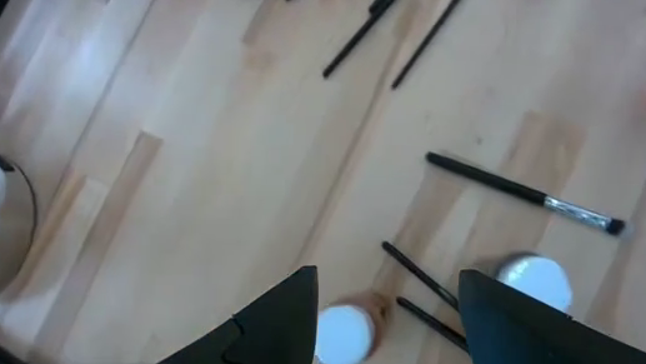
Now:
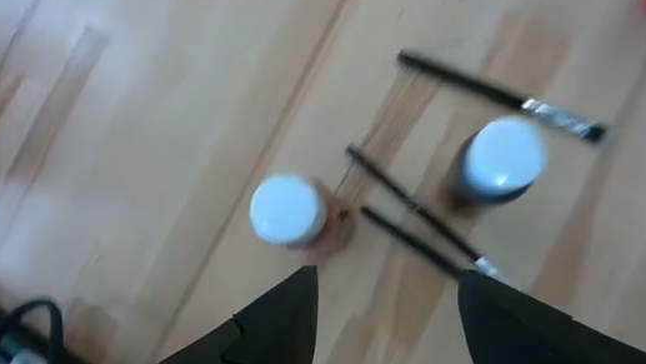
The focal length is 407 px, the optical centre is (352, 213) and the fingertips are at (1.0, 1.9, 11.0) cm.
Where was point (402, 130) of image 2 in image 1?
[433, 225]
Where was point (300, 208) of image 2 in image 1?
[356, 337]
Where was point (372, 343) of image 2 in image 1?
out of view
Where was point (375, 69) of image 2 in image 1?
[405, 167]
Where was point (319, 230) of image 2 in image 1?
[369, 347]
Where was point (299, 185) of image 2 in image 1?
[353, 315]
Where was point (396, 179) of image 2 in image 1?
[428, 272]
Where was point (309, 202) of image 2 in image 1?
[362, 329]
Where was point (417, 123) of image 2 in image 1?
[447, 218]
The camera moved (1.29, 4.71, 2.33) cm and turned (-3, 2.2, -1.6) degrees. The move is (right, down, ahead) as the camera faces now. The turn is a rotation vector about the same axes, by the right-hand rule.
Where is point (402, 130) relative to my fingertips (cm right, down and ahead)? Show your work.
Match in image 1: (433, 225)
Lens distortion: small
Corrected for the turn = (433, 225) rotated by (3, -2.2, 1.6) degrees = (417, 206)
Parallax in y = 206 − 130 = 76 px
Pixels from centre = 206 − 213 = -7 px
Depth = (focal length × move down − pixels from centre × move ahead) / parallax = (407 × 4.71 − (-7) × 2.33) / 76 = (1916.97 − (-16.31)) / 76 = 1933.28 / 76 = 25.4 cm
Right of the camera = (x − centre x) × depth / focal length = (402 − 352) × 25.4 / 407 = 3.1 cm
Down from the camera = (y − centre y) × depth / focal length = (130 − 213) × 25.4 / 407 = -5.2 cm
From the fingertips = (right, down, depth) − fingertips = (3.1, -5.2, 25.4) − (1.0, 1.9, 11.0) = (2.1, -7.1, 14.4) cm
Between the fingers? no
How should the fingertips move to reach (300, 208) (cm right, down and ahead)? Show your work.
Match in image 1: (356, 337)
Lens distortion: small
Corrected for the turn = (356, 337) rotated by (3, -2.2, 1.6) degrees = (337, 314)
Parallax in y = 314 − 208 = 106 px
Pixels from centre = 314 − 213 = 101 px
Depth = (focal length × move down − pixels from centre × move ahead) / parallax = (407 × 4.71 − 101 × 2.33) / 106 = (1916.97 − 235.33) / 106 = 1681.64 / 106 = 15.9 cm
Right of the camera = (x − centre x) × depth / focal length = (300 − 352) × 15.9 / 407 = -2.0 cm
Down from the camera = (y − centre y) × depth / focal length = (208 − 213) × 15.9 / 407 = -0.2 cm
From the fingertips = (right, down, depth) − fingertips = (-2.0, -0.2, 15.9) − (1.0, 1.9, 11.0) = (-3.0, -2.1, 4.9) cm
Between the fingers? no
